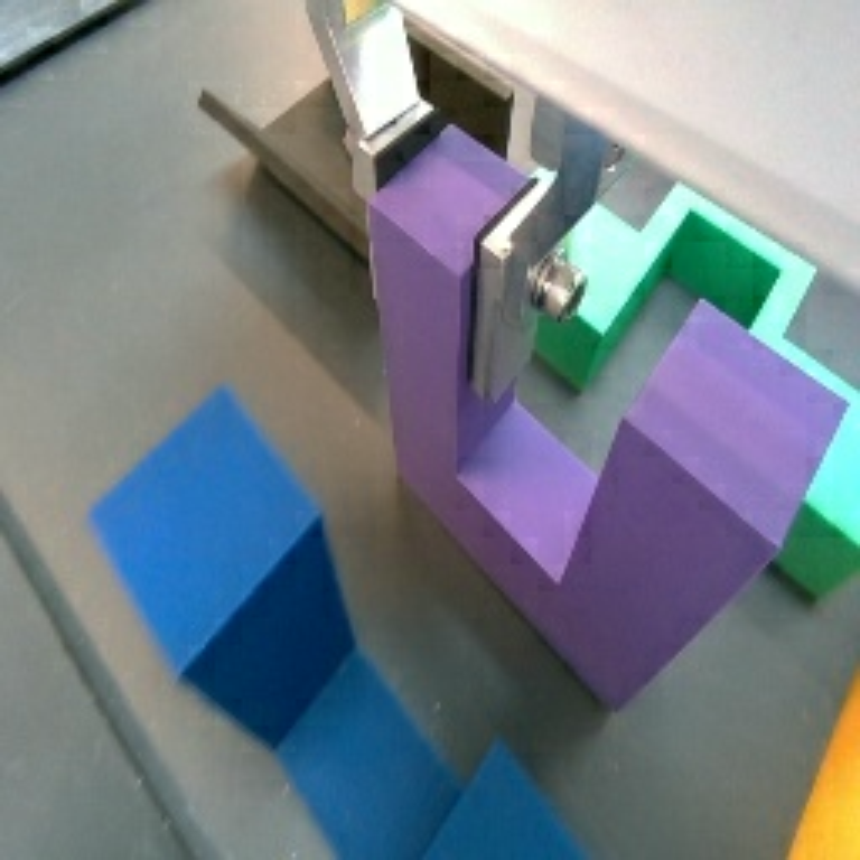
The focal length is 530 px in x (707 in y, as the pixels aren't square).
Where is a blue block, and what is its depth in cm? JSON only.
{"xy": [213, 539], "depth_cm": 9.0}
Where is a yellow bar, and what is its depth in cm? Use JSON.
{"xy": [831, 821], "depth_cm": 14.9}
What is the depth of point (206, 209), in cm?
26.9
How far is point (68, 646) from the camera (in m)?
0.182
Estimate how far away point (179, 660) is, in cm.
8.2
